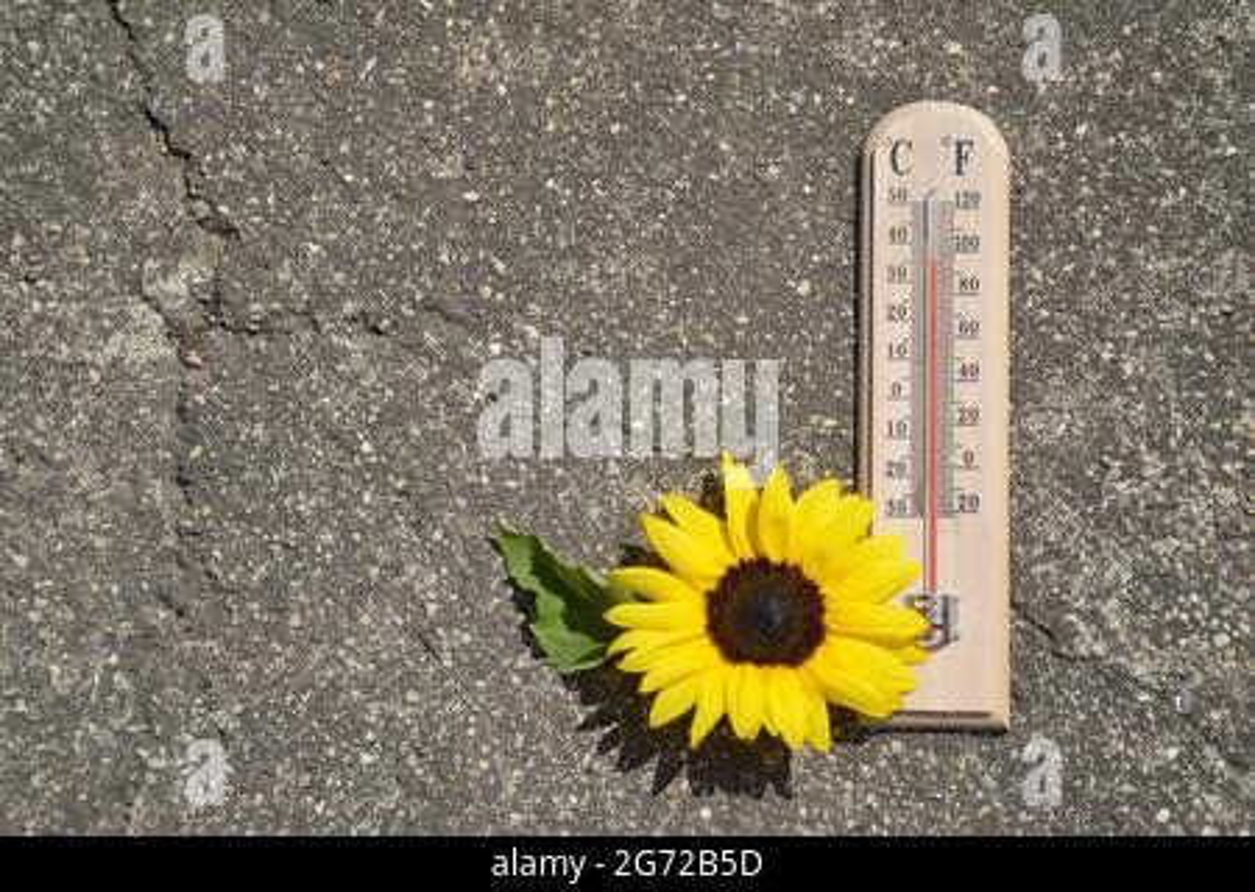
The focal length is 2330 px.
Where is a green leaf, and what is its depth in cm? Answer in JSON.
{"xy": [561, 600], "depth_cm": 77.3}
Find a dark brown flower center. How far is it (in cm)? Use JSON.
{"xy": [765, 614], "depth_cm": 73.8}
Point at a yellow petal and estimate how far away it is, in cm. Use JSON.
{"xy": [740, 508], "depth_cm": 74.6}
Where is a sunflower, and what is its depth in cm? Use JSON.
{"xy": [768, 611], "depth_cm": 73.7}
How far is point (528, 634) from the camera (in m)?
0.782
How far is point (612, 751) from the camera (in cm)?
78.2
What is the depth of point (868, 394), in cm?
77.3
